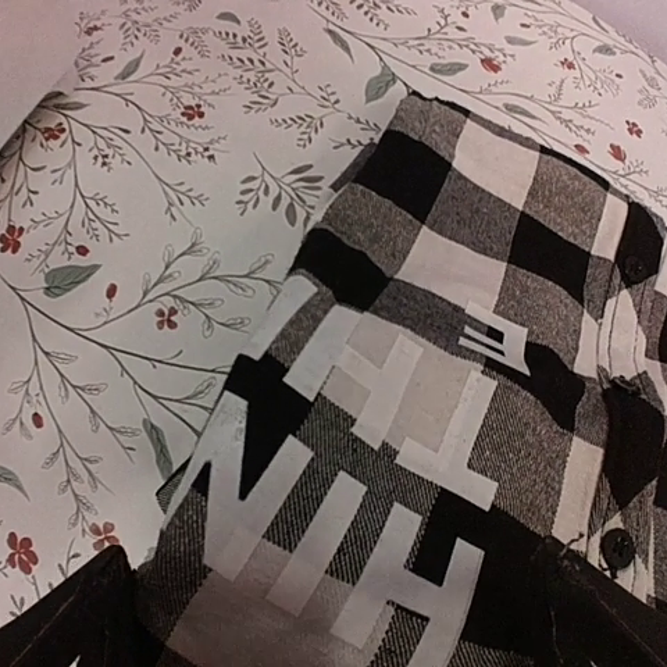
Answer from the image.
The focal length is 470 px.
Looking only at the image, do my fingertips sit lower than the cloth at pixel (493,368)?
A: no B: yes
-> B
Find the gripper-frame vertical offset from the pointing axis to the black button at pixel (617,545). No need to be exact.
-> 18 millimetres down.
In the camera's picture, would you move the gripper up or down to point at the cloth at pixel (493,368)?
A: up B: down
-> A
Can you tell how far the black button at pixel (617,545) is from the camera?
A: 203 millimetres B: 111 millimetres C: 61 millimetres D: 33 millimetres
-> B
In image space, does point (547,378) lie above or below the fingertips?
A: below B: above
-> B
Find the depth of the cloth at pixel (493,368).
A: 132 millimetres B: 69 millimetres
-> A
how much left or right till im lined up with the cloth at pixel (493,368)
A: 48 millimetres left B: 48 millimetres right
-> B
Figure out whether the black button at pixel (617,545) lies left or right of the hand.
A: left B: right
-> B
